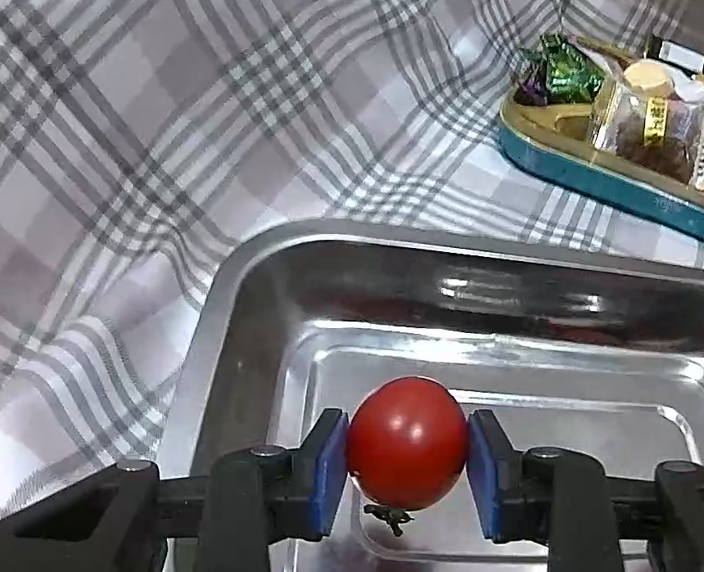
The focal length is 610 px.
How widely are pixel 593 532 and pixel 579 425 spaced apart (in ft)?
0.539

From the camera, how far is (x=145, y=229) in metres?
0.285

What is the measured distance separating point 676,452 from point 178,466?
189 mm

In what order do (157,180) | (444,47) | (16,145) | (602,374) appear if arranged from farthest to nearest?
1. (444,47)
2. (157,180)
3. (602,374)
4. (16,145)

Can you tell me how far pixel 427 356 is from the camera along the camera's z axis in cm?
24.4

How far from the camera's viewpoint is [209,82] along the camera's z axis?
0.899 feet

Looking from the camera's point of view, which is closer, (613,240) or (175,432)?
(175,432)

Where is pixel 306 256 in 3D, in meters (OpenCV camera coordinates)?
(-0.018, -0.012, 0.244)

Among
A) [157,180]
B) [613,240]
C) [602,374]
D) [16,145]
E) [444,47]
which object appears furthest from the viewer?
[444,47]

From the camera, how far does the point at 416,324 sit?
253 mm

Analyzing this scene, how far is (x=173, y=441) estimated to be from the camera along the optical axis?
173mm

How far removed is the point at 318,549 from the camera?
0.601 feet

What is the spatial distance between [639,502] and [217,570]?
67 millimetres

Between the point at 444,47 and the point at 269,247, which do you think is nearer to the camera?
the point at 269,247

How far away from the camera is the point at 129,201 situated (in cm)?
27.9

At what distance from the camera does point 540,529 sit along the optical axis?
96 mm

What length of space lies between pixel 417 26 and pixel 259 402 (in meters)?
0.250

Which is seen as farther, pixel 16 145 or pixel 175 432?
pixel 16 145

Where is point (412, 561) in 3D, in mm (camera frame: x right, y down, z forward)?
(18, 89, 183)

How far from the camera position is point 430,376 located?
237 mm

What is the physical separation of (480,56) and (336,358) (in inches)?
10.25

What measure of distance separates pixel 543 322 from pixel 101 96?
216 millimetres

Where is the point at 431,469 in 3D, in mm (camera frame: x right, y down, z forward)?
(18, 41, 133)
